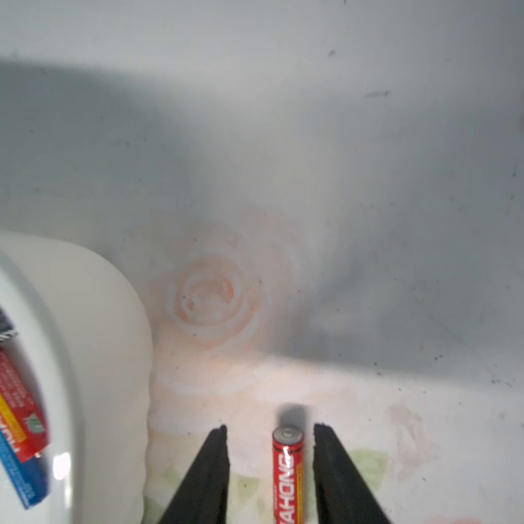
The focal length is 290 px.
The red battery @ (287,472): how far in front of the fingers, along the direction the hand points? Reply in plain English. It's 9 mm.
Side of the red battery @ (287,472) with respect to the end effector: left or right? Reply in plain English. From what I can see, right.
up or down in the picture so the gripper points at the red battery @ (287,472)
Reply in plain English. It's down.
